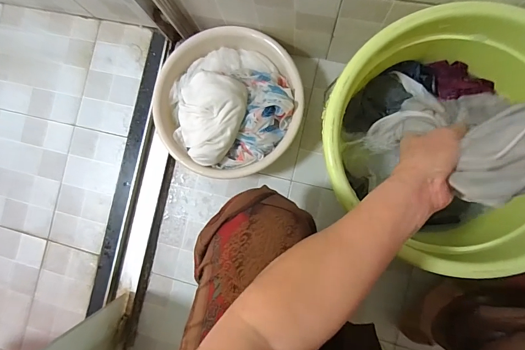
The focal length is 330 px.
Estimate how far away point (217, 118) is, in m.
0.642
